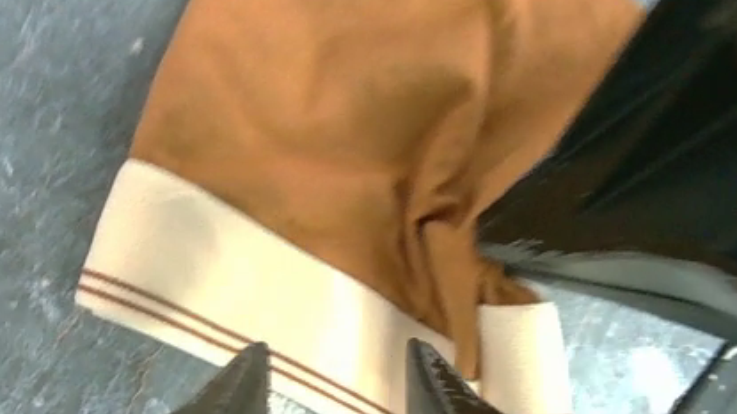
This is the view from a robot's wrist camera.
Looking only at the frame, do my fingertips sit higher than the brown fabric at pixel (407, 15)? No.
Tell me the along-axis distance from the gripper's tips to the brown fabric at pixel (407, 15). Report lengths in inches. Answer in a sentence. Counting only the direction the gripper points, the brown fabric at pixel (407, 15) is ahead of the jaw tips by 4.4 inches.
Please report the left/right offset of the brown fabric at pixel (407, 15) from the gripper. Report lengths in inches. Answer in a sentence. Lining my fingers up with the brown fabric at pixel (407, 15) takes a sideways move of 0.8 inches right.
